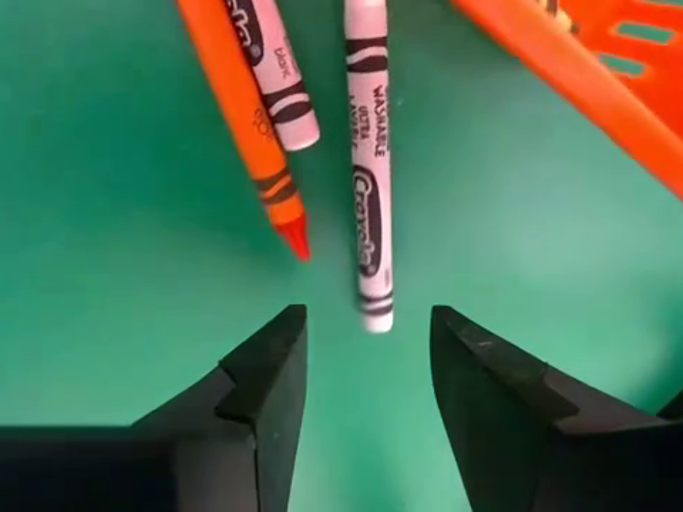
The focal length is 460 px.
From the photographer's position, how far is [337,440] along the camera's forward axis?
0.518 ft

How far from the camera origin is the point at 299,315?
0.099 metres

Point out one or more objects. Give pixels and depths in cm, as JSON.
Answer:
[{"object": "orange plastic basket", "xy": [652, 86], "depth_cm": 8.2}, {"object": "thin white paper-wrapped crayon", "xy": [366, 157], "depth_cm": 10.2}]

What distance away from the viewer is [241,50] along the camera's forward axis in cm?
8.9

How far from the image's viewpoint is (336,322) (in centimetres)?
13.2

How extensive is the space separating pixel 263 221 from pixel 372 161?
3.1 cm

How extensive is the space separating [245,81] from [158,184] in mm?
32

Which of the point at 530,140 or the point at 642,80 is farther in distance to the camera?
the point at 530,140

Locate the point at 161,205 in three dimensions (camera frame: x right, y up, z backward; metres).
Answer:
(-0.042, 0.012, -0.108)

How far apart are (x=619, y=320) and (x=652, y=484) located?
119 mm

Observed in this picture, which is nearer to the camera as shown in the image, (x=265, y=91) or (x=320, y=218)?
(x=265, y=91)

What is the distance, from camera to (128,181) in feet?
0.341

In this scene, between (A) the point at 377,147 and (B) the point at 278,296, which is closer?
(A) the point at 377,147

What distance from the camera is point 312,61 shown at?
0.319ft

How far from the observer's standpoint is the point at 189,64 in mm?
94

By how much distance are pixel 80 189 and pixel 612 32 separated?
0.118 metres

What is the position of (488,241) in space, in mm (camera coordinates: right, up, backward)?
(40, 4, -126)

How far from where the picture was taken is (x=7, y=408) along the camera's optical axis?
13.0 centimetres
